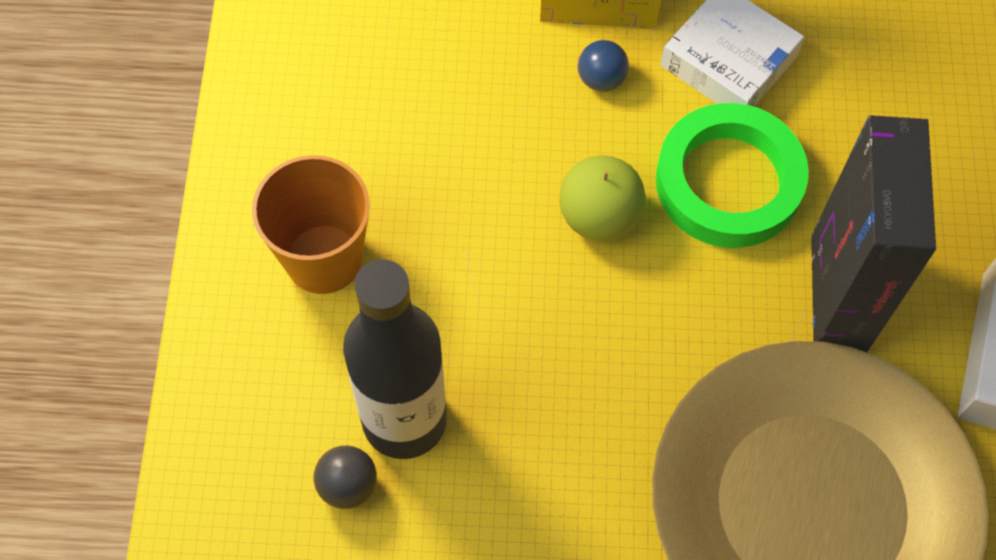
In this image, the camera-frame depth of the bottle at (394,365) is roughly 84 centimetres.
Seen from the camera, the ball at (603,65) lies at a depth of 107 centimetres.
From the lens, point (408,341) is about 83 centimetres away.
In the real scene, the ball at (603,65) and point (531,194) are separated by 11 centimetres, point to point.
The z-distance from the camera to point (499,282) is 104 centimetres.
